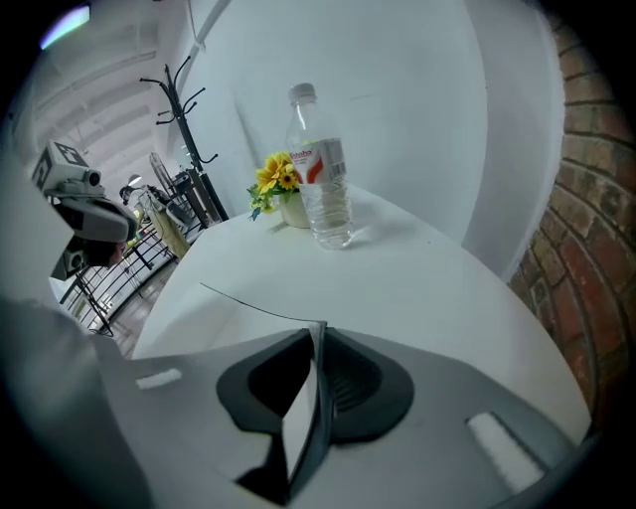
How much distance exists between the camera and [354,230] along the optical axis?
272 millimetres

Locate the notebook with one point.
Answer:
(300, 409)

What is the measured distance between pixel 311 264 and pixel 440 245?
0.667 feet

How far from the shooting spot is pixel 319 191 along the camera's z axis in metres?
0.177

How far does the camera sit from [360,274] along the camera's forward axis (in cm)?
19.0

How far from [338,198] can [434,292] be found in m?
0.164

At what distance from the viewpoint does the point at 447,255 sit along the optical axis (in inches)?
6.88

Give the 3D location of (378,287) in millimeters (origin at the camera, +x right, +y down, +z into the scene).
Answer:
(71, 40, 168)

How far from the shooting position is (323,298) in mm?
174

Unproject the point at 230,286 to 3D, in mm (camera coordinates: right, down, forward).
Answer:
(-145, 54, 225)

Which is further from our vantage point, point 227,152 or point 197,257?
point 227,152

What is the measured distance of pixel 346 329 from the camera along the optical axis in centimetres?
13.9

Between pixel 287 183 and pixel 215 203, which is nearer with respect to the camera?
pixel 287 183

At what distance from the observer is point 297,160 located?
16.2cm

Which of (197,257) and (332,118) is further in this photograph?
(332,118)

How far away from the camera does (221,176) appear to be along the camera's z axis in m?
1.332

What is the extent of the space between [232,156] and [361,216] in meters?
1.299

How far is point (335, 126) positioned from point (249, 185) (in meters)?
0.893
